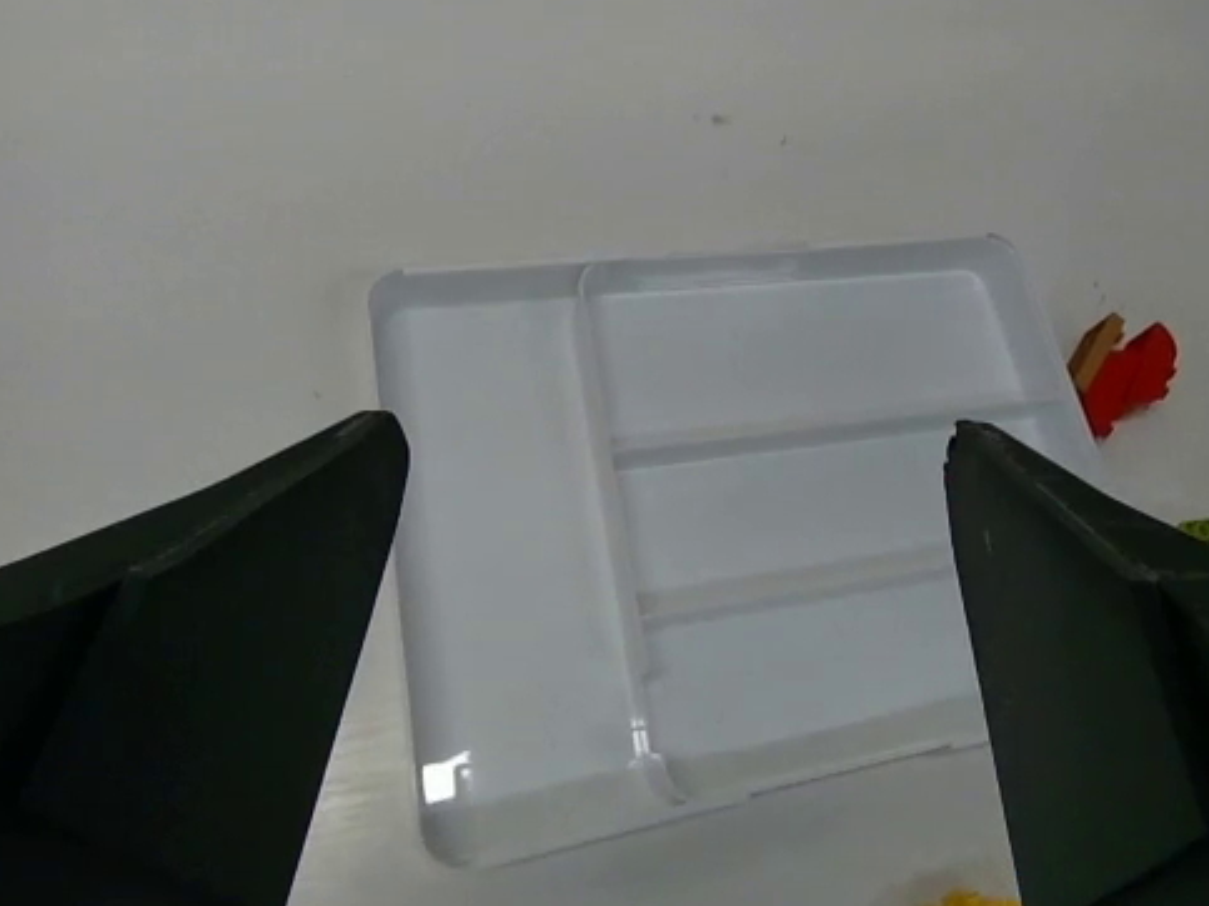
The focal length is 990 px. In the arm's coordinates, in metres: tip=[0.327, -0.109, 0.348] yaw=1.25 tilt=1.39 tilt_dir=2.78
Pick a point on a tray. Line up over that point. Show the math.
Tray: at (679, 589)
Where the gripper would land: (508, 719)
Offset right in the image ≈ 0.076 m
Offset up in the image ≈ 0.063 m
Image right, in the arm's axes = (cos(yaw), sin(yaw)) = (cos(1.25), sin(1.25)) = (0.315, 0.949)
Image up, in the arm's axes = (-sin(yaw), cos(yaw)) = (-0.949, 0.315)
Move = offset right × image right + offset up × image up = 0.076 × (0.315, 0.949) + 0.063 × (-0.949, 0.315) = (-0.036, 0.092) m
Target = tip + move = (0.327, -0.109) + (-0.036, 0.092) = (0.291, -0.017) m
Length of the move = √((-0.036)² + 0.092²) = 0.099 m
Lined up to begin with (within 0.02 m)? 0.099 ≥ 0.02, so no
